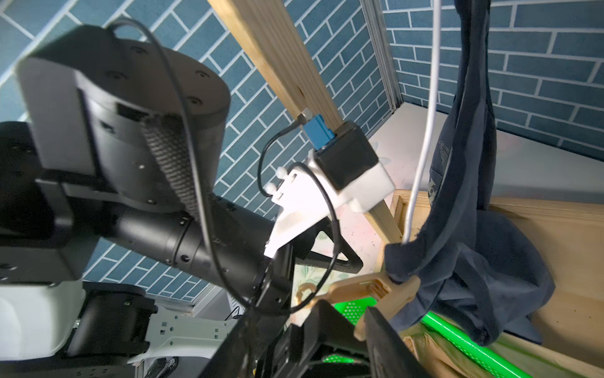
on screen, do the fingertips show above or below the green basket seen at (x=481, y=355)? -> In the camera image, the fingertips are above the green basket seen at (x=481, y=355).
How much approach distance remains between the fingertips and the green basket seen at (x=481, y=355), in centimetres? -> Close to 11.7 centimetres.
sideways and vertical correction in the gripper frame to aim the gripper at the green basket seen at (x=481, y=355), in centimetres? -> Move the gripper 25.2 centimetres to the right and 23.9 centimetres down.
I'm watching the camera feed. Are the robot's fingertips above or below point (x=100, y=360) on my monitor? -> In the photo, the robot's fingertips are above point (x=100, y=360).
